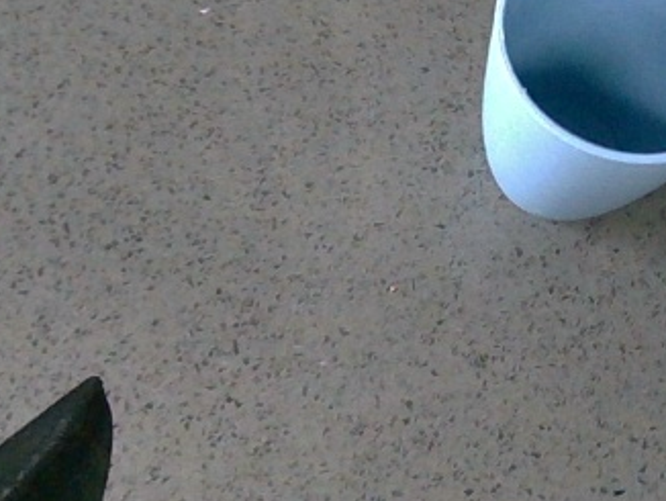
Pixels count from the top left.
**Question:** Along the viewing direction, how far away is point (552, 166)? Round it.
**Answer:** approx. 9 inches

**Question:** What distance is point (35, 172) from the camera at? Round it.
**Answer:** approx. 13 inches

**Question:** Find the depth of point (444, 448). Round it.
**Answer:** approx. 12 inches

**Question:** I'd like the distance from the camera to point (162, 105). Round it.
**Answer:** approx. 13 inches

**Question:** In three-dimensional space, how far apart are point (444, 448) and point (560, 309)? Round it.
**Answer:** approx. 3 inches

